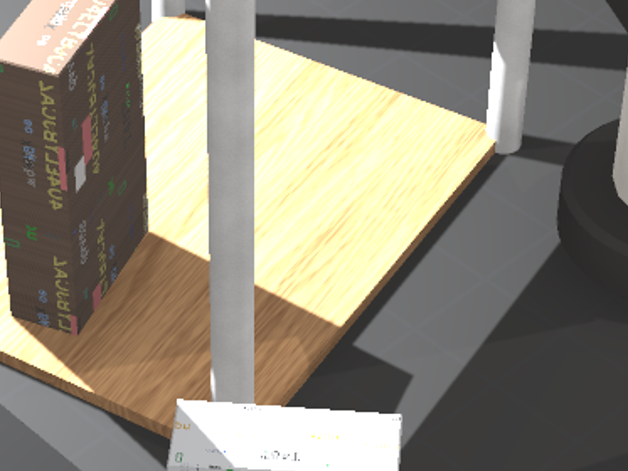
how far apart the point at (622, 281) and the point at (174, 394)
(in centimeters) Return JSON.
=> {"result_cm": 23.4}
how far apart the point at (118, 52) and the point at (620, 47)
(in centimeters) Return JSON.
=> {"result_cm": 36.0}
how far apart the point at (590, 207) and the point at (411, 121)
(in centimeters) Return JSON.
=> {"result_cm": 13.4}
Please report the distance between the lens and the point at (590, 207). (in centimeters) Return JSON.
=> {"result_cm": 117.7}
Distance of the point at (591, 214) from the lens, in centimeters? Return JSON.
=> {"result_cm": 117.3}
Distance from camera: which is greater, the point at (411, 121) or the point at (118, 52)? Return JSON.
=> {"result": "point at (411, 121)"}
